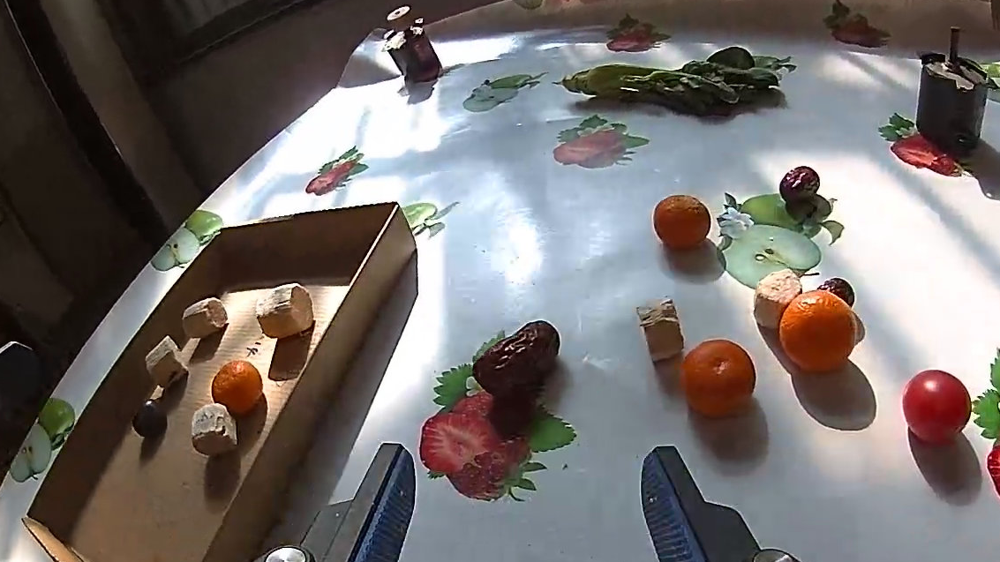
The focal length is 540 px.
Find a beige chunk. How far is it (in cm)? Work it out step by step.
Pixel: (657, 317)
Edge pixels: (654, 303), (670, 357)
Size in the image = sqrt((670 - 654)**2 + (357 - 303)**2) = 56 px
Real size ~ 2.6 cm
Distance = focal length * real size / size in the image = 540 * 2.6 / 56 = 25.1 cm
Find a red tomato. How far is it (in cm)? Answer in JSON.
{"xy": [937, 400], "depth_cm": 16.7}
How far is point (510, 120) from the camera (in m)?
0.483
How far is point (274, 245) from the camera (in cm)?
40.2
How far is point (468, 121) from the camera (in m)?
0.508
